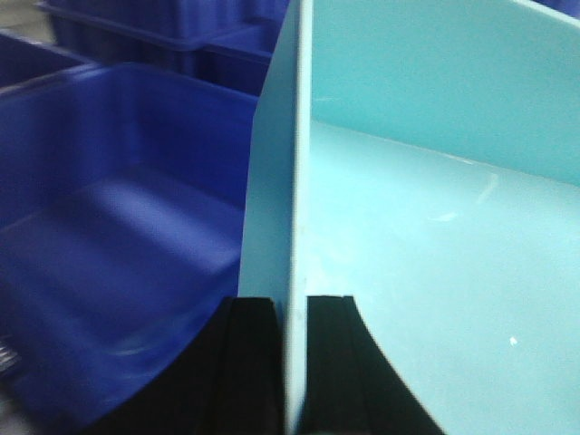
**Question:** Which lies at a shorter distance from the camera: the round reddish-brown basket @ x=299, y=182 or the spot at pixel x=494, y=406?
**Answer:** Not in the image.

